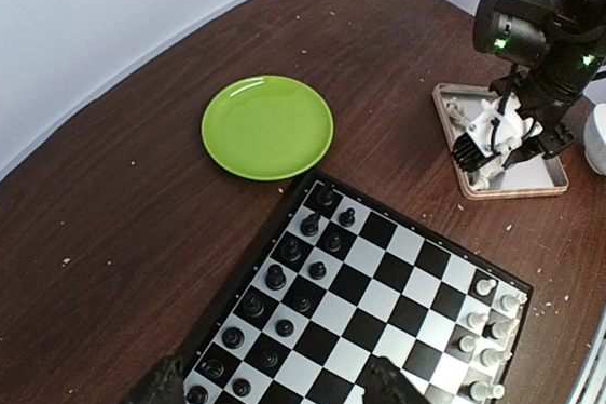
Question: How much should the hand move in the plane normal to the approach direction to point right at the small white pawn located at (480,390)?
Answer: right 19.1 centimetres, then down 19.0 centimetres

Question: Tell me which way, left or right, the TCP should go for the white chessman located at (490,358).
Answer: right

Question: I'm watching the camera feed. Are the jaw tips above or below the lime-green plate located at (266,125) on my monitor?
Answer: below

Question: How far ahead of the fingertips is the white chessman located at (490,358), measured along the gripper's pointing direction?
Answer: 12.6 centimetres

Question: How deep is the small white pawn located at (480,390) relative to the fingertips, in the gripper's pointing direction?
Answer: 10.0 centimetres

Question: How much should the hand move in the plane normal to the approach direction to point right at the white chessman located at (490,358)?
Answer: right 20.8 centimetres, then down 17.6 centimetres

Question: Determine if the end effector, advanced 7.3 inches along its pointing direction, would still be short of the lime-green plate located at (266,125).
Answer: yep

